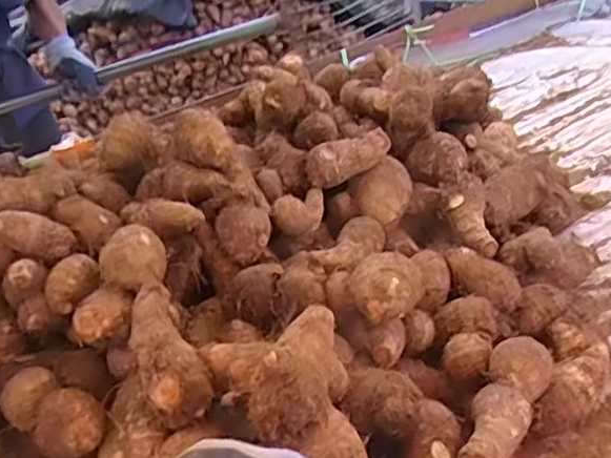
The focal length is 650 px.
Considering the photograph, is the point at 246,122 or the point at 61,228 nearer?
the point at 61,228

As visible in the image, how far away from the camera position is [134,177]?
2.181ft

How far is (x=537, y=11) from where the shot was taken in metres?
1.209

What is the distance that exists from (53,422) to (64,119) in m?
2.263

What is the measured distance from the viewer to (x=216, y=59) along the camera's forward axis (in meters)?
2.633

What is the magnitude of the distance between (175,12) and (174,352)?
2.466 meters

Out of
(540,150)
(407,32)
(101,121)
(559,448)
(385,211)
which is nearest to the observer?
(559,448)

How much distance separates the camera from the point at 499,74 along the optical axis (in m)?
1.133

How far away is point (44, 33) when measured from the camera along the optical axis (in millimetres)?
1431

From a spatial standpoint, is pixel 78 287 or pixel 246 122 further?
pixel 246 122

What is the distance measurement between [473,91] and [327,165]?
217 millimetres

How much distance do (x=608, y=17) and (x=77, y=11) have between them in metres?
2.084

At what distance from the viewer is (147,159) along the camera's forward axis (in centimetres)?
66.1

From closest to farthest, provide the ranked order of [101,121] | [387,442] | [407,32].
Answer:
1. [387,442]
2. [407,32]
3. [101,121]

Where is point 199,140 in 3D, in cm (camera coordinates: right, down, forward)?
(-9.4, -7.9, 58.1)

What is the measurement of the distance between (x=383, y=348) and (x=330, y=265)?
9.3 centimetres

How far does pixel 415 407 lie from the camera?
1.537ft

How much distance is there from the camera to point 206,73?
266.5cm

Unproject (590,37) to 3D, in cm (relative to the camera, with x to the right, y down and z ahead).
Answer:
(52.5, -35.4, 119.3)

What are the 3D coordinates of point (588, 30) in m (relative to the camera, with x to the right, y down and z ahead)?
(0.527, -0.369, 1.205)

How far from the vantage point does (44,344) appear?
0.535 m

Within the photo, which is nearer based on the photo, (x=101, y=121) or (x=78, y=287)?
(x=78, y=287)

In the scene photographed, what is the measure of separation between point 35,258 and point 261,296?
7.35 inches
